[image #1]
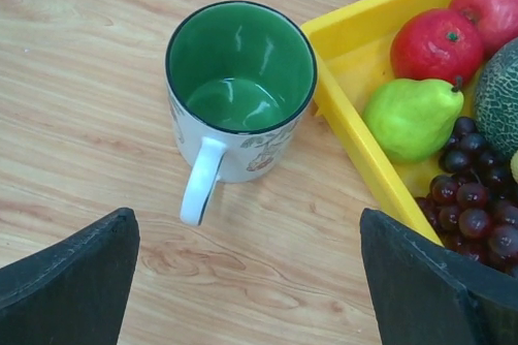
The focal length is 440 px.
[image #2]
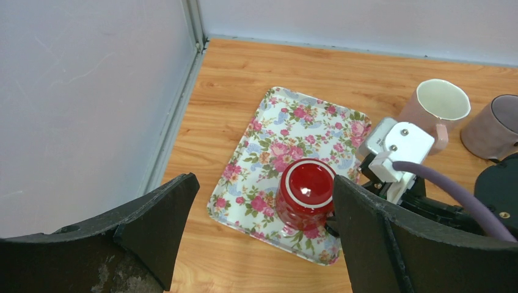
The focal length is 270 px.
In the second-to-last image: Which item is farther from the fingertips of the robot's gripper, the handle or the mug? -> The mug
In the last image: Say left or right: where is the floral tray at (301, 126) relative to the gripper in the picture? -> Right
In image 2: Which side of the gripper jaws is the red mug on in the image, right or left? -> Right
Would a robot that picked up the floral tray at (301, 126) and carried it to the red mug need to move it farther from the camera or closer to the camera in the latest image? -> Closer
